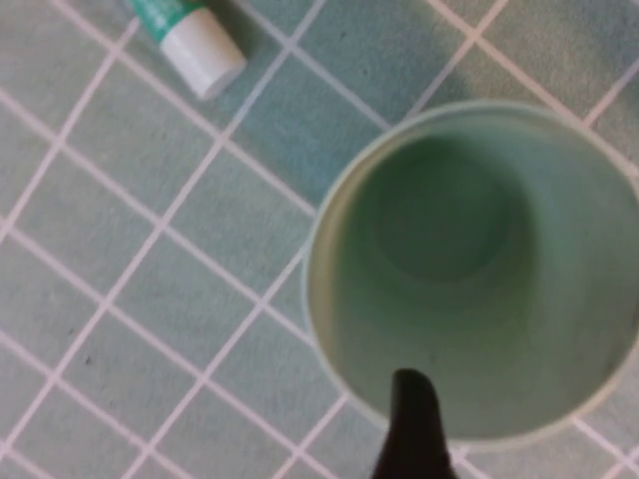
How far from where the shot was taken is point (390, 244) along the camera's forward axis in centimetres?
22.0

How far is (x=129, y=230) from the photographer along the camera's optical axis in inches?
9.16

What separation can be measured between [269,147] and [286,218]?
27 mm

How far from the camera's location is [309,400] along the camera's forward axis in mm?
242

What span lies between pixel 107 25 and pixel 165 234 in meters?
0.077

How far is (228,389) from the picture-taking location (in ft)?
0.800

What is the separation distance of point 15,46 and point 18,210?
0.061 m

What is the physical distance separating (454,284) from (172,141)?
0.381 feet

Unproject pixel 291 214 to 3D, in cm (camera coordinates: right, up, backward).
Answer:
(-0.8, 1.3, -22.6)

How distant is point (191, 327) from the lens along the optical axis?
23.9 centimetres

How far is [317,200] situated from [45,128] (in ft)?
0.344

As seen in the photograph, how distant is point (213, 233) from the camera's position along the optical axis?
23.0 cm

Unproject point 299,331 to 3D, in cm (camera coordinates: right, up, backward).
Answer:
(-0.5, -3.3, -23.6)

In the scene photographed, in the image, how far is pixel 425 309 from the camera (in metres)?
0.209

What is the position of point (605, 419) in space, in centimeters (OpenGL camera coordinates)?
(11.2, -6.5, -23.2)

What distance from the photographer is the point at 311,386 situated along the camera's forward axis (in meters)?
0.240

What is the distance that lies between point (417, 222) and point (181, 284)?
3.71 inches

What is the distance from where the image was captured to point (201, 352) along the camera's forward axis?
0.241 m
